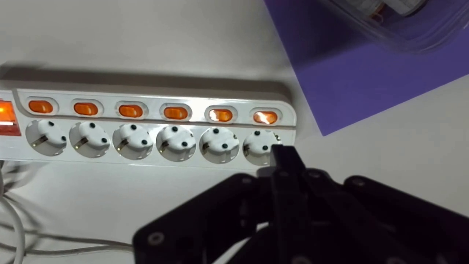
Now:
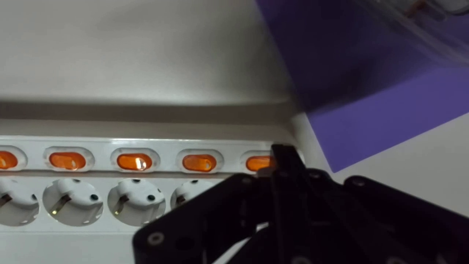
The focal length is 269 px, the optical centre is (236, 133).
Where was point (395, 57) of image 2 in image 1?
[368, 42]
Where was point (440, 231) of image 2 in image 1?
on the gripper
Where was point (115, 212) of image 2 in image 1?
[160, 151]
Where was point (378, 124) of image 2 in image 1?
[357, 94]
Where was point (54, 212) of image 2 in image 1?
[118, 149]
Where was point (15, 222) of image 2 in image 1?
[92, 155]
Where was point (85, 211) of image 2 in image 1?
[138, 151]
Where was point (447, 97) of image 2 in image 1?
[411, 73]
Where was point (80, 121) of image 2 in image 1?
[137, 86]
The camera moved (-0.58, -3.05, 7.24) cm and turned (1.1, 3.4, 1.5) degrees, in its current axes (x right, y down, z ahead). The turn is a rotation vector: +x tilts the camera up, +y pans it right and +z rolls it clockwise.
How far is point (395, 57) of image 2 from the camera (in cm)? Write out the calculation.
Same point in image 1: (368, 42)
Lens distortion: small
Without the rotation = (368, 42) rotated by (-1.1, -3.4, -1.5) degrees = (346, 47)
Shift in x = 346 - 395 = -49 px
Pixels from centre = 346 - 236 = 110 px
Depth = (focal length · move right - pixels from centre · move ahead) / shift = (269 · (-0.58) - 110 · 7.24) / (-49) = (-156.02 - 796.4) / (-49) = -952.42 / (-49) = 19.4 cm
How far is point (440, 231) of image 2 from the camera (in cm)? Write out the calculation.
Same point in image 1: it moves with the camera, so can't triangulate
Depth ≈ 9.4 cm
